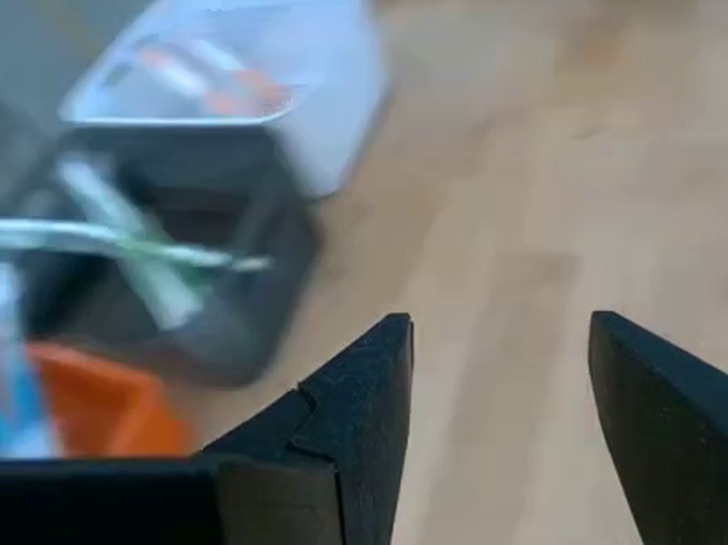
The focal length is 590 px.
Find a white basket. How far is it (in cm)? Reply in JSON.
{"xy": [288, 11], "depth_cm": 45.5}
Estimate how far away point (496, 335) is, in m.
0.319
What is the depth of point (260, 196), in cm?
31.7
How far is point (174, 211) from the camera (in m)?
0.448
